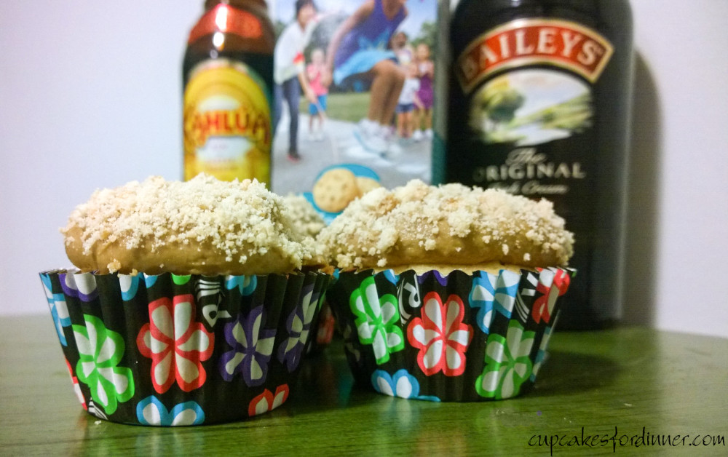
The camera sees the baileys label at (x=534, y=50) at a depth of 29.8cm.
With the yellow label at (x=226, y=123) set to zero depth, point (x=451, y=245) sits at -8.3cm.
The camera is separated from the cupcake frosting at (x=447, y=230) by 20.4cm.
